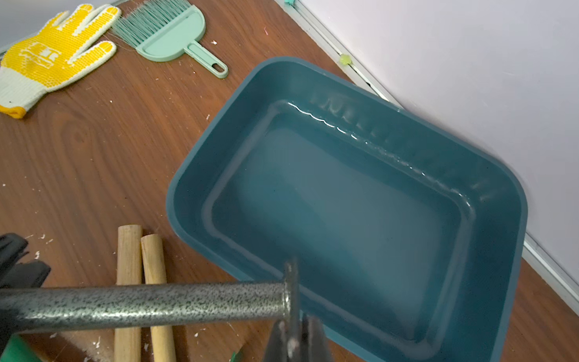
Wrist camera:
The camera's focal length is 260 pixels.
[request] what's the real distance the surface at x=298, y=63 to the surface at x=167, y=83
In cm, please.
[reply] 21.8 cm
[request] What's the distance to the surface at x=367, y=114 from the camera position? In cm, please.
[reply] 34.1 cm
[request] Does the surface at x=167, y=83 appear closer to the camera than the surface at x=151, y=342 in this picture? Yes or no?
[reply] no
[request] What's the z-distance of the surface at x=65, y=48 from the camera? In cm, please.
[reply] 41.5 cm
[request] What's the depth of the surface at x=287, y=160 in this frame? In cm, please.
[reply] 36.8 cm
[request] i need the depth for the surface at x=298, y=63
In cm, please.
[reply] 33.4 cm
